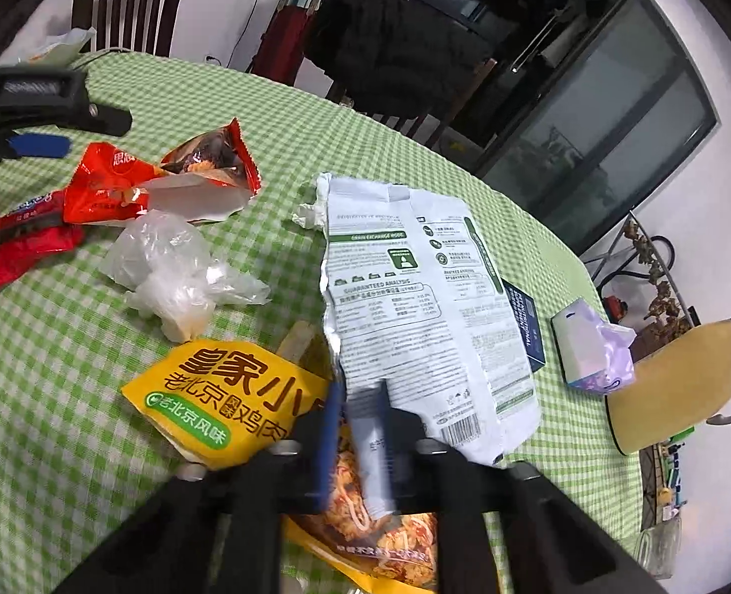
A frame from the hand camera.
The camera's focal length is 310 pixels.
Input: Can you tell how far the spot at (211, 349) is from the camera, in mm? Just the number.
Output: 136
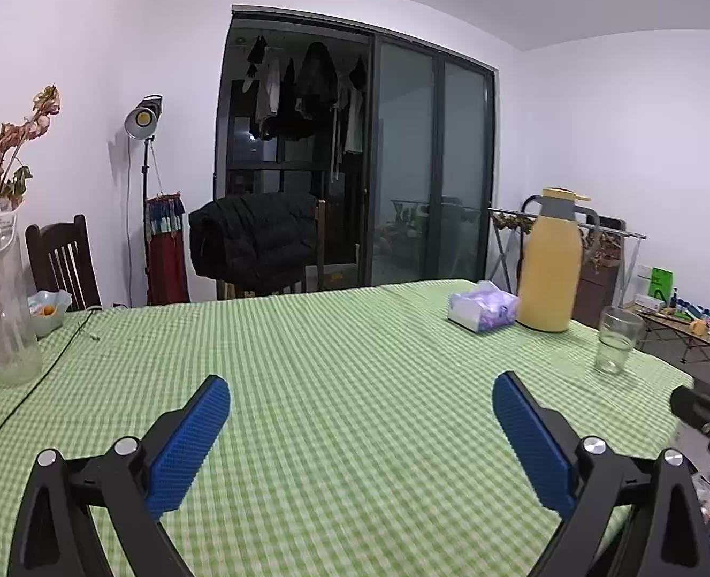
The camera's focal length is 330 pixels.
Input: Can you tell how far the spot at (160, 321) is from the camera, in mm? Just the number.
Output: 609
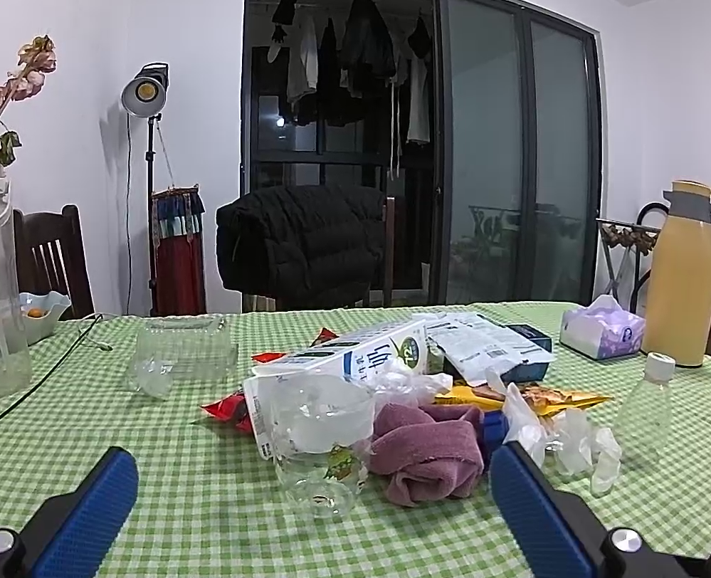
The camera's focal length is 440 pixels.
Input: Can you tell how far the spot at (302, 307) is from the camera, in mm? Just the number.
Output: 1232
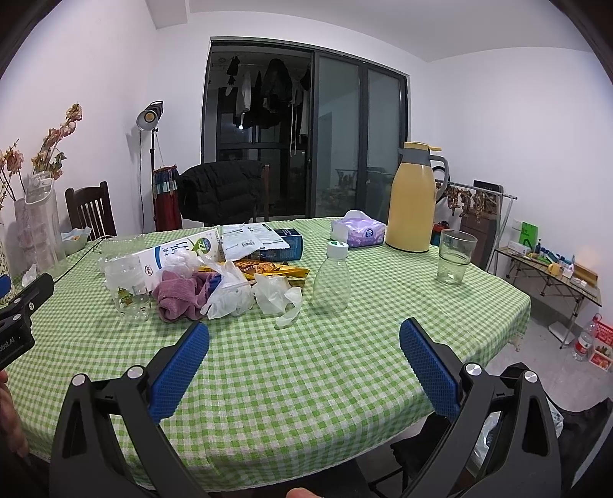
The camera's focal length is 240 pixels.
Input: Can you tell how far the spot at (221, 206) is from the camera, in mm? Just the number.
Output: 1161
